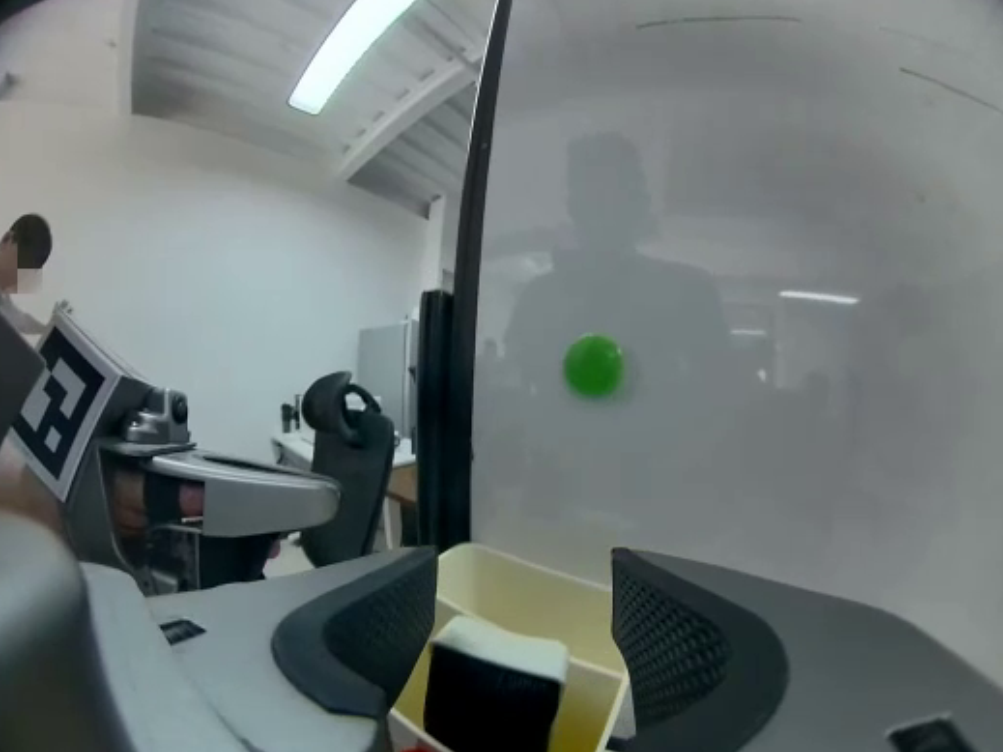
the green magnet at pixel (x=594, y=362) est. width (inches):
1.1
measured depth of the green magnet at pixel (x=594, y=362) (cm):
13.8
